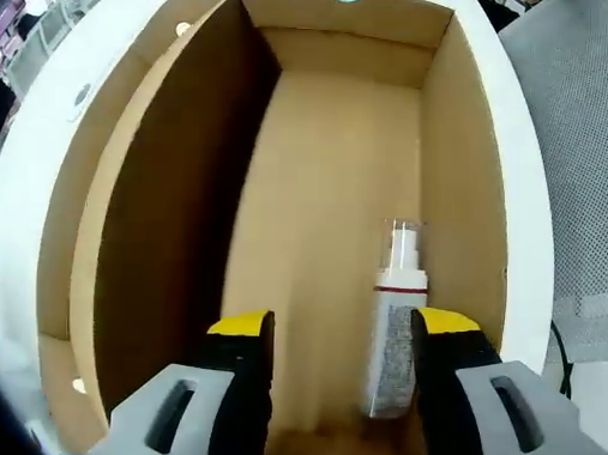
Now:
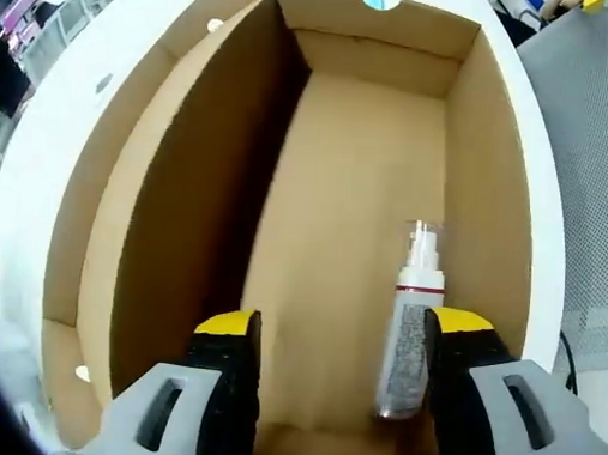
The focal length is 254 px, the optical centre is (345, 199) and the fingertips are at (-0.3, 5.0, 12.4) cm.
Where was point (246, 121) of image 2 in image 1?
[215, 125]
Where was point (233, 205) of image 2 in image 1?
[206, 211]
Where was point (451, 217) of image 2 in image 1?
[426, 212]
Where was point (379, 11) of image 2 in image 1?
[346, 3]
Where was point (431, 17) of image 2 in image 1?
[401, 5]
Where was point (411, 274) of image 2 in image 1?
[394, 275]
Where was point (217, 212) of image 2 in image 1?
[190, 220]
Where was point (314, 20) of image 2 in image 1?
[281, 17]
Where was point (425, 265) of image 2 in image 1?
[405, 264]
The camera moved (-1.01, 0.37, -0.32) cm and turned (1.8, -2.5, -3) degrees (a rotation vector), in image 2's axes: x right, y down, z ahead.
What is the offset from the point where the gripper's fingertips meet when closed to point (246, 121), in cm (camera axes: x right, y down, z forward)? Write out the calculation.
In image 1: (215, 125)
Lens distortion: too large to triangulate
Depth by eye ≈ 15.0 cm
Right of the camera ≈ -6.4 cm
Down from the camera ≈ -5.0 cm
Offset = (right, down, depth) - fingertips = (-6.4, -5.0, 15.0) - (-0.3, 5.0, 12.4) = (-6.1, -10.0, 2.6) cm
Is that point where the fingertips would close? no
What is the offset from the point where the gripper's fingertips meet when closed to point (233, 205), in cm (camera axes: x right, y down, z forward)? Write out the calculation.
In image 1: (206, 211)
Lens distortion: too large to triangulate
Depth by eye ≈ 14.9 cm
Right of the camera ≈ -7.1 cm
Down from the camera ≈ 0.4 cm
Offset = (right, down, depth) - fingertips = (-7.1, 0.4, 14.9) - (-0.3, 5.0, 12.4) = (-6.8, -4.6, 2.5) cm
Is that point where the fingertips would close? no
